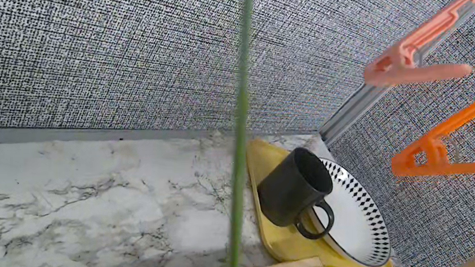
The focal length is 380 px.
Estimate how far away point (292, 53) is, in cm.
64.9
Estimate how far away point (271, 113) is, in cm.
75.8
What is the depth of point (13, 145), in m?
0.423
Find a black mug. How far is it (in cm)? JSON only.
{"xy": [296, 187], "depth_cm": 54.9}
